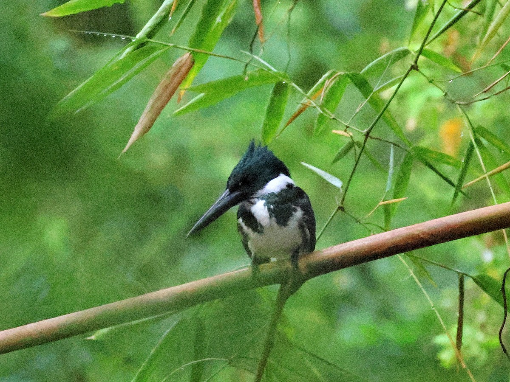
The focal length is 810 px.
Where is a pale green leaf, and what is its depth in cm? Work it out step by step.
Location: (275, 111)
Opposite edges: (264, 144), (283, 82)
Apparent span = √((283 − 264)² + (144 − 82)²) = 65 px
Physical span ≈ 5.9 cm
Distance = focal length × physical span / apparent span = 810 × 5.9 / 65 = 73.5 cm
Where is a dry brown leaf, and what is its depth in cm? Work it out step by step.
Location: (161, 96)
Opposite edges: (120, 153), (190, 54)
Apparent span = √((190 − 120)² + (153 − 54)²) = 121 px
Physical span ≈ 10.2 cm
Distance = focal length × physical span / apparent span = 810 × 10.2 / 121 = 68.3 cm
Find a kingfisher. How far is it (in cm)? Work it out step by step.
Location: (266, 209)
Opposite edges: (239, 160), (296, 269)
Apparent span = √((296 − 239)² + (269 − 160)²) = 123 px
Physical span ≈ 12.4 cm
Distance = focal length × physical span / apparent span = 810 × 12.4 / 123 = 81.7 cm
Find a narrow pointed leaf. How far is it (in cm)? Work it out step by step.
Location: (108, 79)
Opposite edges: (52, 114), (167, 46)
Apparent span = √((167 − 52)² + (114 − 46)²) = 134 px
Physical span ≈ 11.1 cm
Distance = focal length × physical span / apparent span = 810 × 11.1 / 134 = 67.1 cm
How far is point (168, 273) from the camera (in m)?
0.786
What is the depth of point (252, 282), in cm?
66.9
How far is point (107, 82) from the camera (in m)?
0.668
